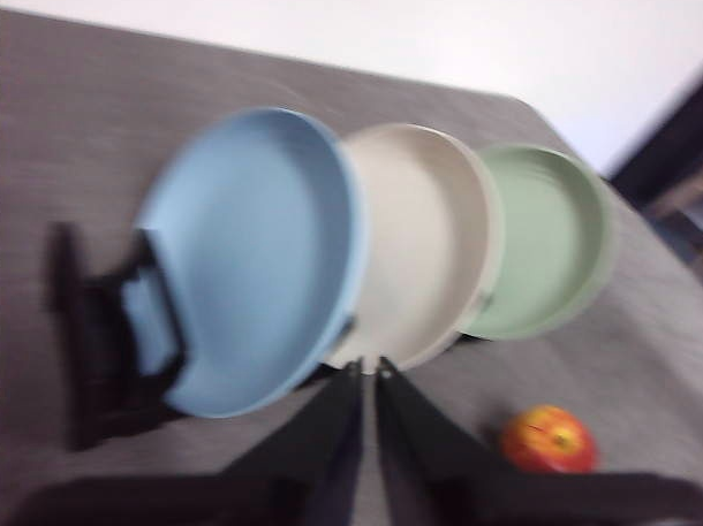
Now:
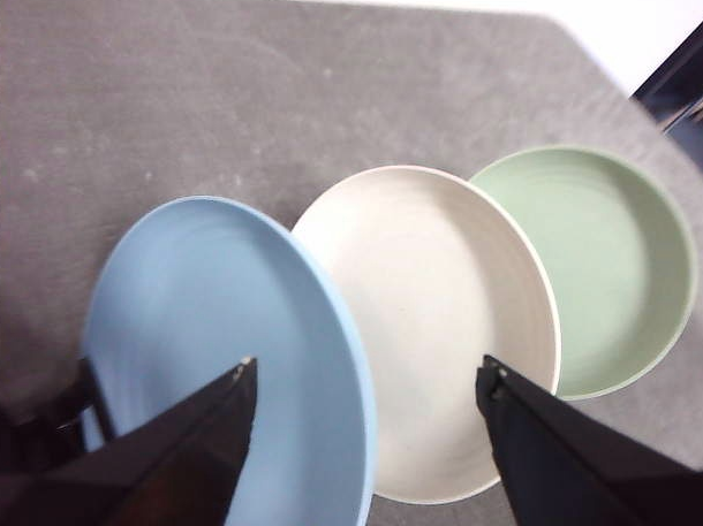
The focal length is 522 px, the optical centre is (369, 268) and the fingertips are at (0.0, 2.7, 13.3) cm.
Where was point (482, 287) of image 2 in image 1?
[449, 220]
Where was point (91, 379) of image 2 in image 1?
[149, 249]
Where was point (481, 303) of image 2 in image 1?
[446, 231]
